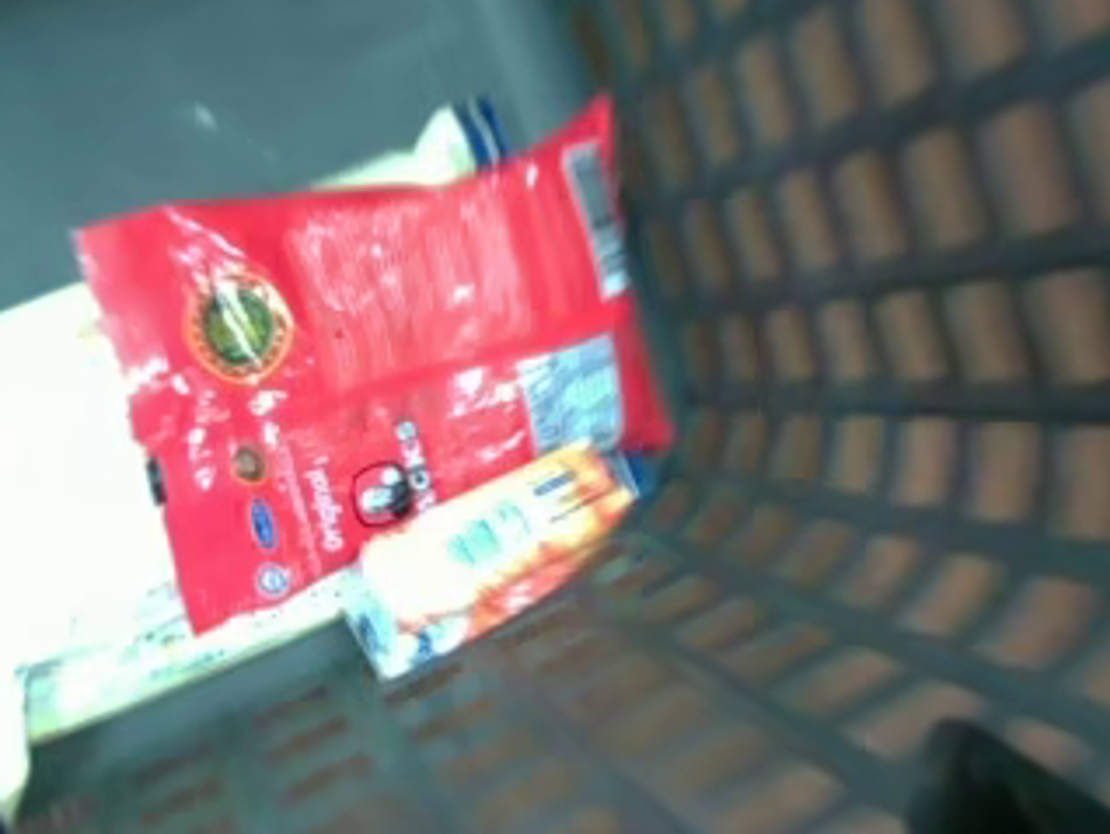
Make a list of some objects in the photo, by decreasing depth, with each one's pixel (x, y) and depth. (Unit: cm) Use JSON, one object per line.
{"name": "red plastic packet", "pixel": [308, 375], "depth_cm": 30.7}
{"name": "orange and white packet", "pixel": [483, 556], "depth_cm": 29.7}

